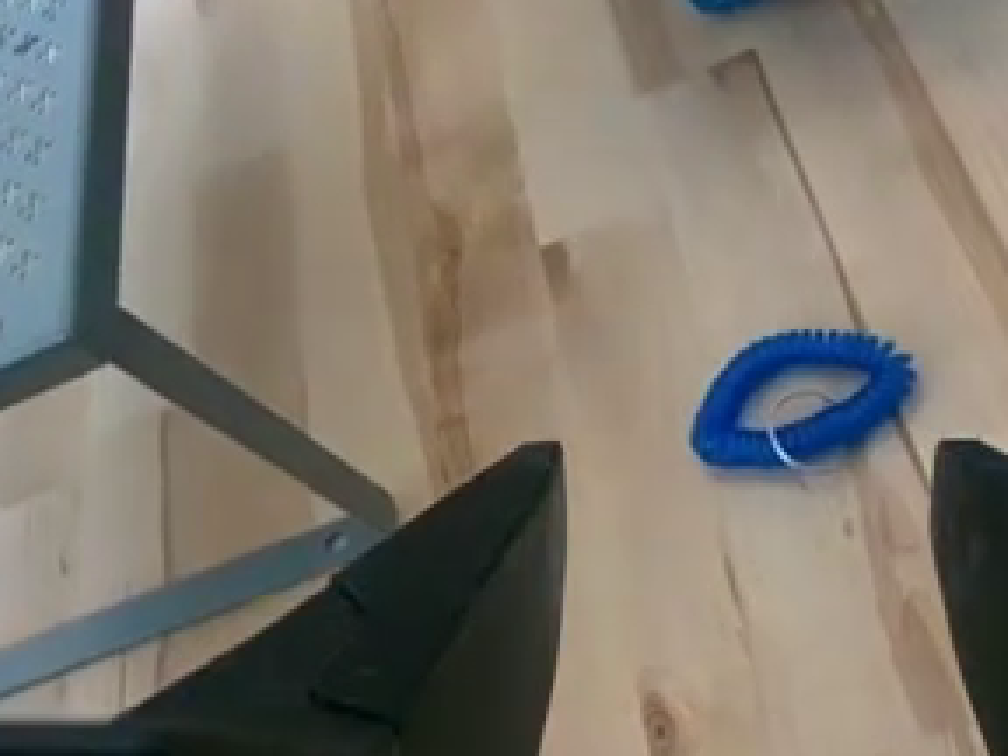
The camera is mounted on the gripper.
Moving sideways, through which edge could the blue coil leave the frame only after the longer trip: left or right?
left

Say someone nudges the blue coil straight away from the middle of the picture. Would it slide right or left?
right

